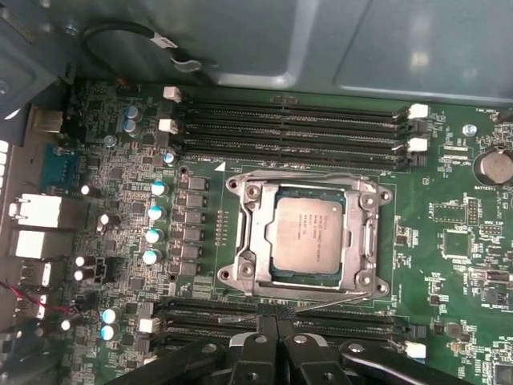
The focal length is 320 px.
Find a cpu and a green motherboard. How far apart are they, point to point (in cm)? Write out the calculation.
Cpu: pixel (309, 233), depth: about 18.9 cm
Green motherboard: pixel (449, 241), depth: about 19.5 cm
Gap in the image plane: about 8.9 cm
Depth gap = 19.5 - 18.9 = 0.6 cm
Distance = sqrt(gap in the image plane^2 + depth gap^2) = sqrt(8.9^2 + 0.6^2) = 8.9 cm
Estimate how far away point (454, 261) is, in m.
0.19
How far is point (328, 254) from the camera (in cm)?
18.7
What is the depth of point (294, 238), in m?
0.19
